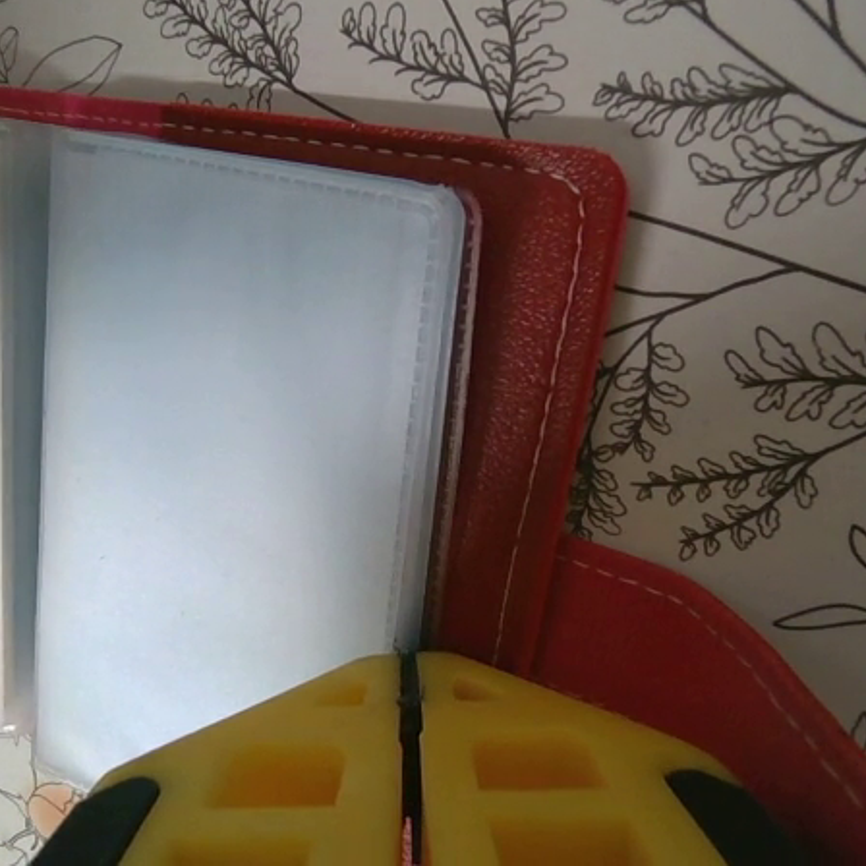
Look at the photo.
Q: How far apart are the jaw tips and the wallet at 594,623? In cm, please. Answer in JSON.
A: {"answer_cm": 2.5}
